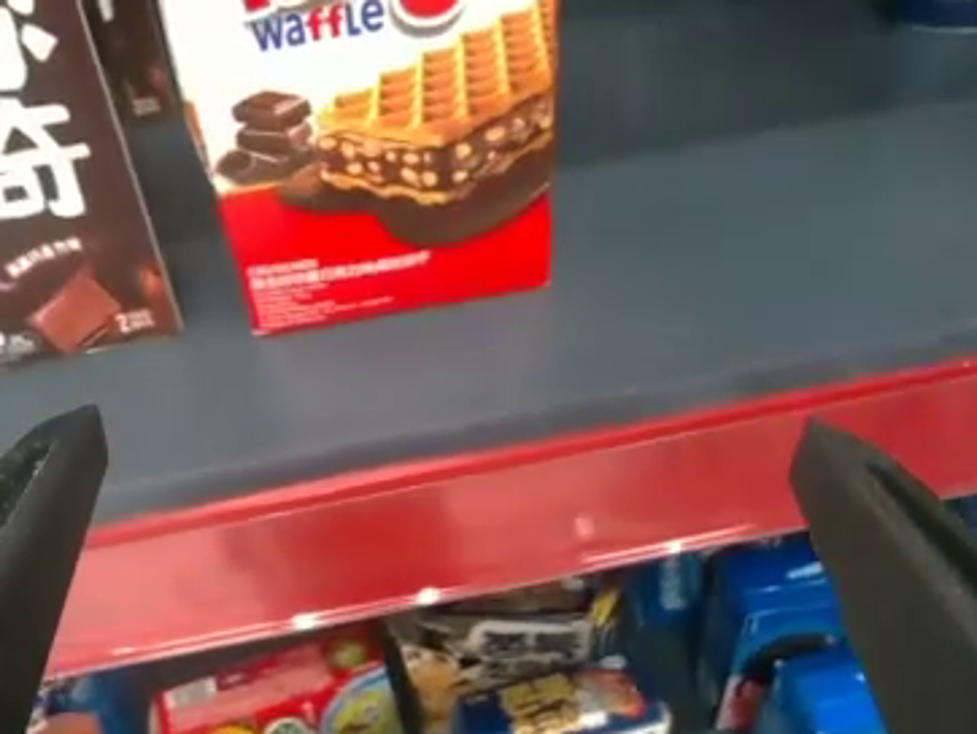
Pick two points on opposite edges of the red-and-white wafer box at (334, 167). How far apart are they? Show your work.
Physical span ~ 9.9 cm
Endpoints: (206, 167), (554, 167)
Span in the image = 554 - 206 = 348 px
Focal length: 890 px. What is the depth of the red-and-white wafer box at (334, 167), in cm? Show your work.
Depth = focal length * physical span / span in the image = 890 * 9.9 / 348 = 25.3 cm
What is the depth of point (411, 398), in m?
0.256
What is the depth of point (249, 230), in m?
0.258
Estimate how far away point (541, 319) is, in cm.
27.6
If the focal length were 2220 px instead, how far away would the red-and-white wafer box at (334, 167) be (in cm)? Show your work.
Depth = focal length * physical span / span in the image = 2220 * 9.9 / 348 = 63.2 cm
